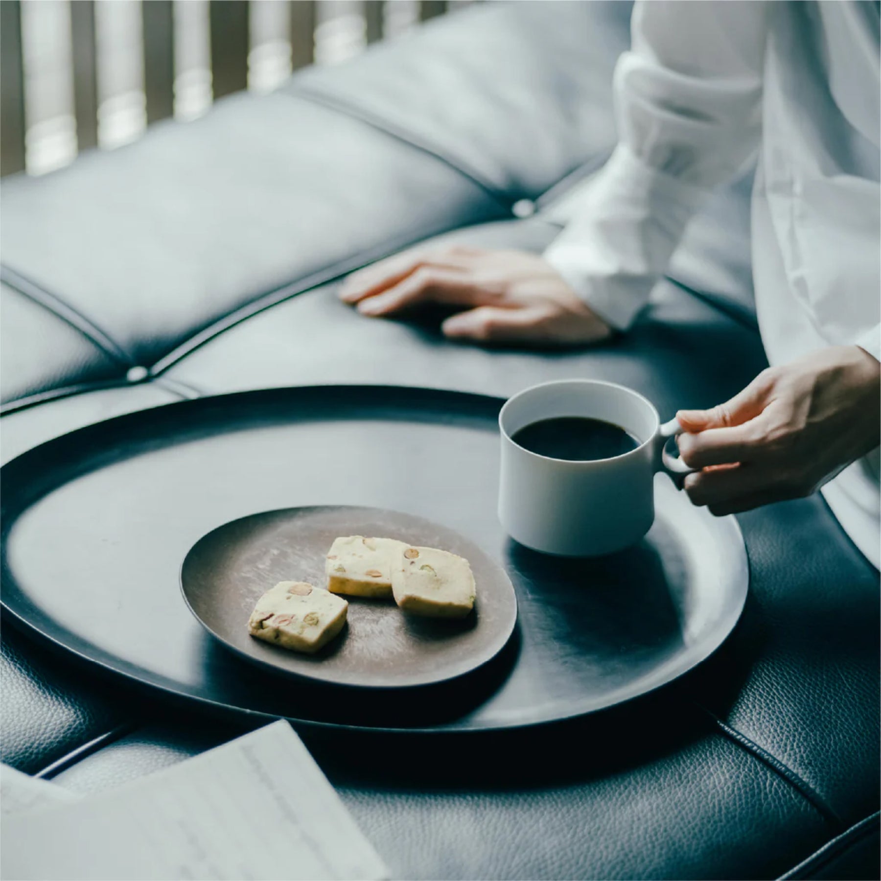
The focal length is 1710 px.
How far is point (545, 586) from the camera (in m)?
0.911
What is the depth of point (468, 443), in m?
1.036
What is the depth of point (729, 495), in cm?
95.3
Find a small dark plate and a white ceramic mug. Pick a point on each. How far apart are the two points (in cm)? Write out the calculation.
Small dark plate: at (368, 622), depth ≈ 86.2 cm
White ceramic mug: at (583, 485), depth ≈ 89.8 cm
Gap across the image ≈ 13.0 cm
Depth gap = 89.8 − 86.2 = 3.6 cm
Total distance = √(gap across the image² + depth gap²) = √(13.0² + 3.6²) = 13.5 cm
